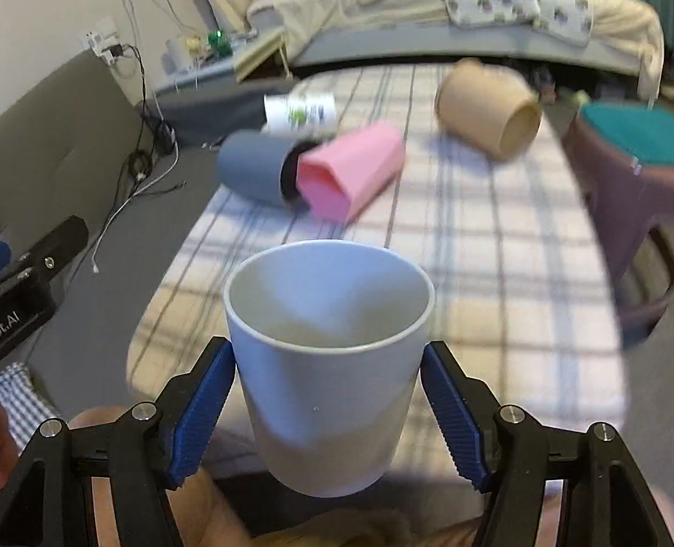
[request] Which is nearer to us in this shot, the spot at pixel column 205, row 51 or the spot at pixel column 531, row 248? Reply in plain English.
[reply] That would be the spot at pixel column 531, row 248.
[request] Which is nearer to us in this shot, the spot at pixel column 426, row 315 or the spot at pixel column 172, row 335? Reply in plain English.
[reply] That would be the spot at pixel column 426, row 315.
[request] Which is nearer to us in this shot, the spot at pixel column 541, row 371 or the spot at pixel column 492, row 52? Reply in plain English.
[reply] That would be the spot at pixel column 541, row 371.
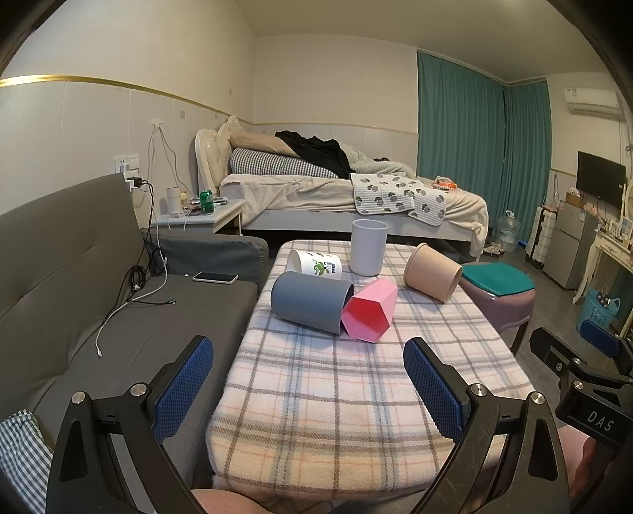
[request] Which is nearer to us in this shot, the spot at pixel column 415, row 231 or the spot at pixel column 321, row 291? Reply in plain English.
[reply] That would be the spot at pixel column 321, row 291.
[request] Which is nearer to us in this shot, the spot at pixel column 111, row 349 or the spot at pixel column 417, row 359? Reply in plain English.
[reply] That would be the spot at pixel column 417, row 359.
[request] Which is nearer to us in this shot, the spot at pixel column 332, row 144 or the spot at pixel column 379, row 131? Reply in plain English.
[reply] That would be the spot at pixel column 332, row 144.
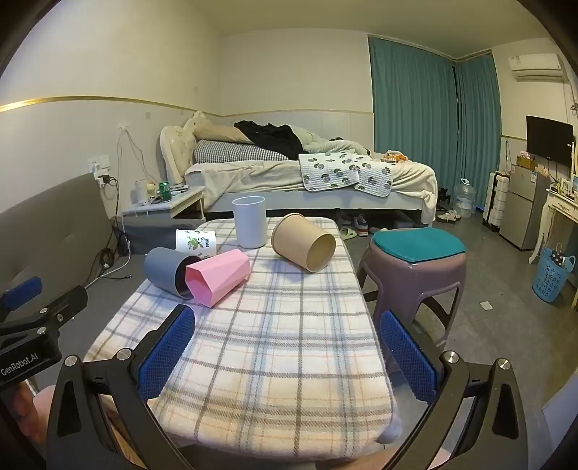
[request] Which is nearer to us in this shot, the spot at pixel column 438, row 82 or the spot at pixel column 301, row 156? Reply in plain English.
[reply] That would be the spot at pixel column 301, row 156.
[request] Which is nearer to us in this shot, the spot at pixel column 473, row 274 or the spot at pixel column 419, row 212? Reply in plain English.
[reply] That would be the spot at pixel column 473, row 274.
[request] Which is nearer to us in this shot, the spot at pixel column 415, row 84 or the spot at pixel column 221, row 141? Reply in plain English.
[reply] That would be the spot at pixel column 221, row 141.
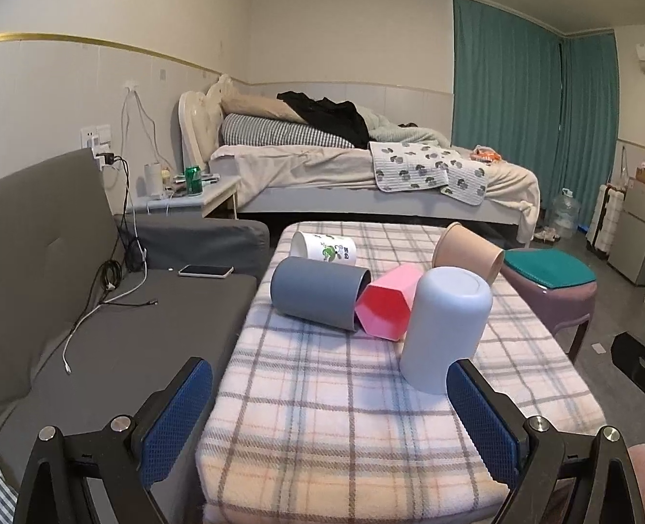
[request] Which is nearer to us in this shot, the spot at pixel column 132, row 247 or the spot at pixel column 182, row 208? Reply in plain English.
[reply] That would be the spot at pixel column 132, row 247.
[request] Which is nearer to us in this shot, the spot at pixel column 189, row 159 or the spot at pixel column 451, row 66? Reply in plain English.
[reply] That would be the spot at pixel column 189, row 159.
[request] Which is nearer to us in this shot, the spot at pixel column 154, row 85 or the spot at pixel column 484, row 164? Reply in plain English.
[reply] That would be the spot at pixel column 154, row 85.
